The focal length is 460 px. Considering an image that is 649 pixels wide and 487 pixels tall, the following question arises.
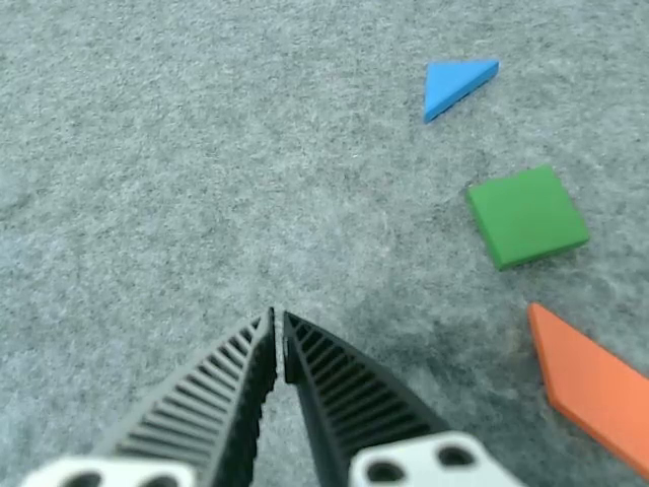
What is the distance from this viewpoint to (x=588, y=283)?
0.176 metres

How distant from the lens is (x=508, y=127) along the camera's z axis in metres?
0.220

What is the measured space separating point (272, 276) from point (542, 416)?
116 mm

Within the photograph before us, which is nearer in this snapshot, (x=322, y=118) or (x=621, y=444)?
(x=621, y=444)

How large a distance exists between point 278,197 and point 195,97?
9.5 centimetres

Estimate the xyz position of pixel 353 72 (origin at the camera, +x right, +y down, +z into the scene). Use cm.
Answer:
(1.7, -9.5, 25.6)

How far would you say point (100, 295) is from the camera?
0.701ft

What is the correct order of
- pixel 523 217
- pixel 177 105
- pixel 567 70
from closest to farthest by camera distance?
1. pixel 523 217
2. pixel 567 70
3. pixel 177 105

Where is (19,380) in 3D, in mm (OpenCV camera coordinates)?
(-133, 61, 202)

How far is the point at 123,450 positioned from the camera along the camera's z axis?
3.13 inches

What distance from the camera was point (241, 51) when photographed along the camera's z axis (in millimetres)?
283

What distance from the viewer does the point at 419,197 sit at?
209mm

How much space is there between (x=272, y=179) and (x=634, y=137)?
167 mm

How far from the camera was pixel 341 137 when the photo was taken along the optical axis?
0.235m

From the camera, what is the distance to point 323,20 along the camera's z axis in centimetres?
28.3

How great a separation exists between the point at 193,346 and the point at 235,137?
11.5cm

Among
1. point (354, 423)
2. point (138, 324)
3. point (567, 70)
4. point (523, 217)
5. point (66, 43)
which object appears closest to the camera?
point (354, 423)

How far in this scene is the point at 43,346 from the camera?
0.681ft

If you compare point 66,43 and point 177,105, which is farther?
point 66,43

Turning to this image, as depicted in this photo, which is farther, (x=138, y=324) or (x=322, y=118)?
(x=322, y=118)

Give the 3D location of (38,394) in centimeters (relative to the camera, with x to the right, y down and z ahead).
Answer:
(-12.2, 6.5, 19.7)

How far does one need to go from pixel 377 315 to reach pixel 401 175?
7.1 centimetres

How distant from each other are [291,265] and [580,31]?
0.197 meters
